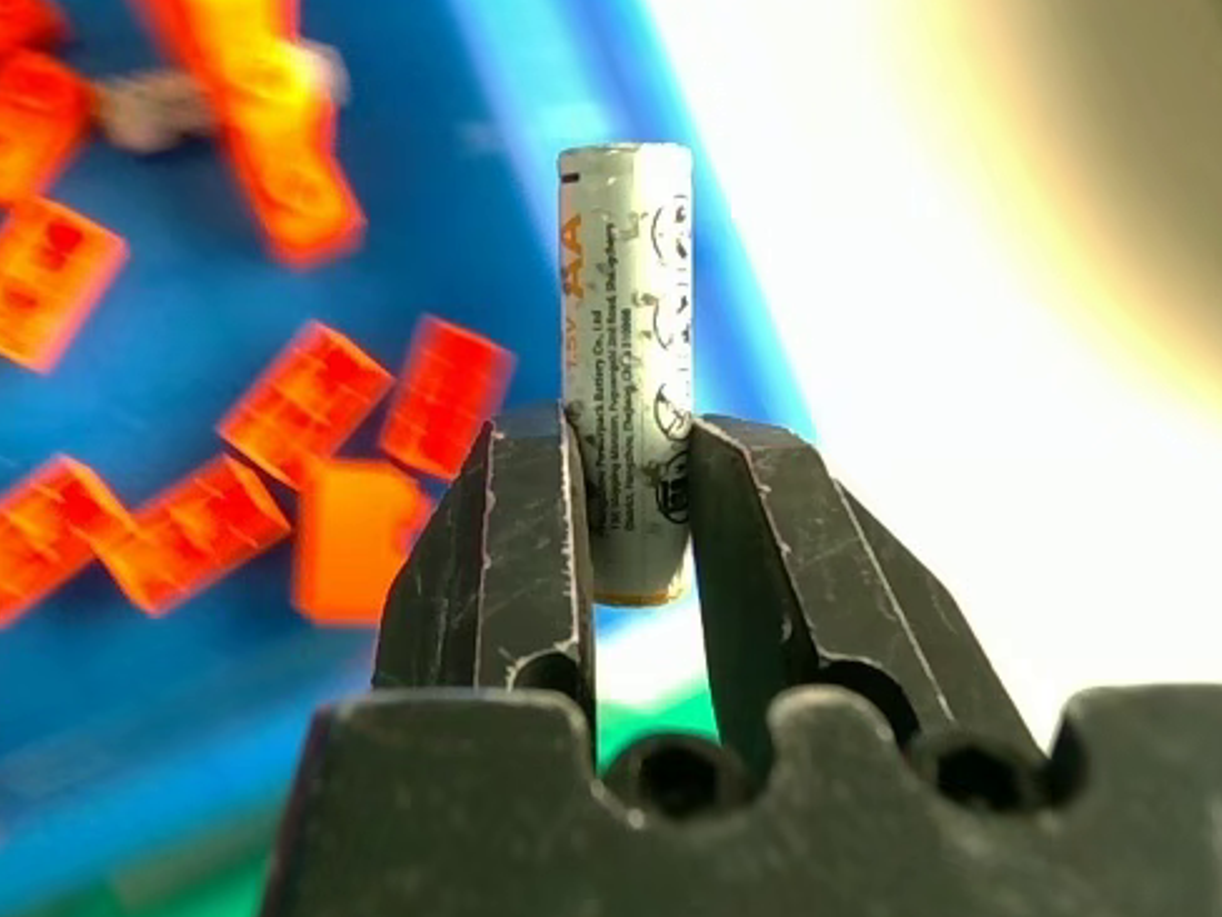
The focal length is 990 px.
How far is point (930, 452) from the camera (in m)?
0.247
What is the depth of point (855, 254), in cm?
25.0
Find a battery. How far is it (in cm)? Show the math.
Position in the image: (624, 191)
Opposite edges: (623, 143), (631, 604)
Span in the image = sqrt((631 - 623)^2 + (604 - 143)^2) = 461 px
Actual span ≈ 4.8 cm
Depth = focal length * actual span / span in the image = 990 * 4.8 / 461 = 10.3 cm
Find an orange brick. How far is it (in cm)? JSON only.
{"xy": [28, 294], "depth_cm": 20.0}
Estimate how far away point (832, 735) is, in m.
0.059
